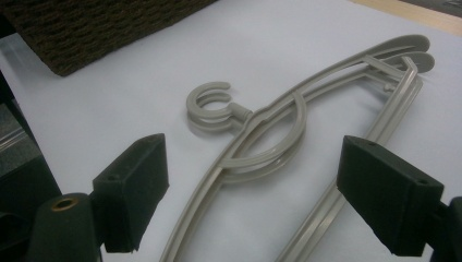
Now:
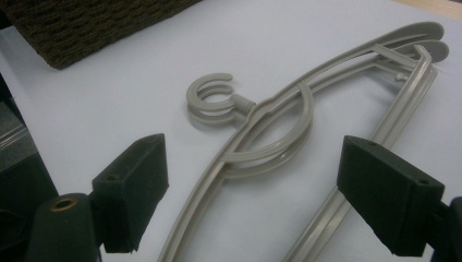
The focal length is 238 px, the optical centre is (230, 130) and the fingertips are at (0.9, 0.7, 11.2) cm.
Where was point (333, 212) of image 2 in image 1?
[324, 214]
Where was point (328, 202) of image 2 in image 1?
[320, 205]
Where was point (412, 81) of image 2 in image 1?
[400, 90]
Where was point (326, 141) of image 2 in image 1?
[319, 147]
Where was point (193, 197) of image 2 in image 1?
[193, 200]
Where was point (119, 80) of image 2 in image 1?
[121, 87]
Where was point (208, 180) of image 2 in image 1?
[207, 185]
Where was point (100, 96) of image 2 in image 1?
[103, 102]
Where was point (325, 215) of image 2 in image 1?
[316, 217]
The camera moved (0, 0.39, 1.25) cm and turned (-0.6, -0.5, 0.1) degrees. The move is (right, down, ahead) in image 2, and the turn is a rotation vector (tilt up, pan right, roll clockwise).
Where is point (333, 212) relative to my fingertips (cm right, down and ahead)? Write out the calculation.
Match in image 1: (324, 214)
Lens distortion: small
Without the rotation = (324, 214) rotated by (0.6, 0.5, -0.1) degrees = (326, 211)
Parallax in x = 326 - 333 = -7 px, too small to triangulate
Depth ~ 16.6 cm
Right of the camera = (x - centre x) * depth / focal length = (333 - 230) * 16.6 / 238 = 7.2 cm
Down from the camera = (y - centre y) * depth / focal length = (212 - 130) * 16.6 / 238 = 5.7 cm
From the fingertips = (right, down, depth) - fingertips = (7.2, 5.7, 16.6) - (0.9, 0.7, 11.2) = (6.3, 5.0, 5.4) cm
Between the fingers? no
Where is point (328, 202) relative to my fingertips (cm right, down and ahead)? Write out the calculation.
Match in image 1: (320, 205)
Lens distortion: small
Without the rotation = (320, 205) rotated by (0.6, 0.5, -0.1) degrees = (322, 202)
Parallax in x = 322 - 328 = -6 px, too small to triangulate
Depth ~ 16.9 cm
Right of the camera = (x - centre x) * depth / focal length = (328 - 230) * 16.9 / 238 = 7.0 cm
Down from the camera = (y - centre y) * depth / focal length = (202 - 130) * 16.9 / 238 = 5.1 cm
From the fingertips = (right, down, depth) - fingertips = (7.0, 5.1, 16.9) - (0.9, 0.7, 11.2) = (6.1, 4.4, 5.7) cm
Between the fingers? no
